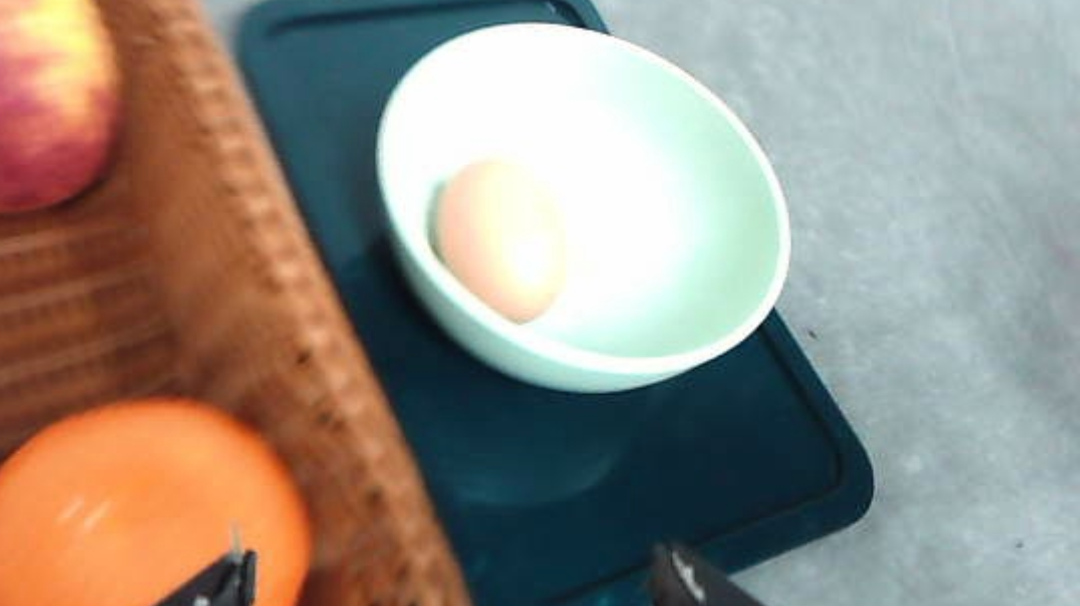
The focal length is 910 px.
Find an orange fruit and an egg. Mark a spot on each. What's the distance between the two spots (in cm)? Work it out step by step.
Orange fruit: at (123, 498), depth ≈ 19.9 cm
Egg: at (498, 227), depth ≈ 31.7 cm
Difference across the image ≈ 11.5 cm
Depth difference = 31.7 − 19.9 = 11.8 cm
Distance = √(difference across the image² + depth difference²) = √(11.5² + 11.8²) = 16.5 cm
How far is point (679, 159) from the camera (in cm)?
34.6
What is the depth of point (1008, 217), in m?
0.436
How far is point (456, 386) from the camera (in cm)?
31.6
